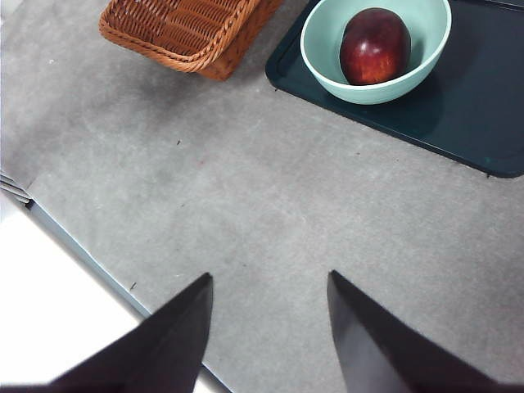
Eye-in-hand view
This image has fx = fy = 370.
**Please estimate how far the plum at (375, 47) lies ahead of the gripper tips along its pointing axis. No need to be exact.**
About 0.22 m.

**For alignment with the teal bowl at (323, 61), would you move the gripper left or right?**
right

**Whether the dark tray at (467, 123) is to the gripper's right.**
Yes.

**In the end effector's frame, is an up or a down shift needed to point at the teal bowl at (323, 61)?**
Up.

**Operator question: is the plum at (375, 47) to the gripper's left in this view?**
No.

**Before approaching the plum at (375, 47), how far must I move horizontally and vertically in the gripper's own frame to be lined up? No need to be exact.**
0.09 m right; 0.08 m up.

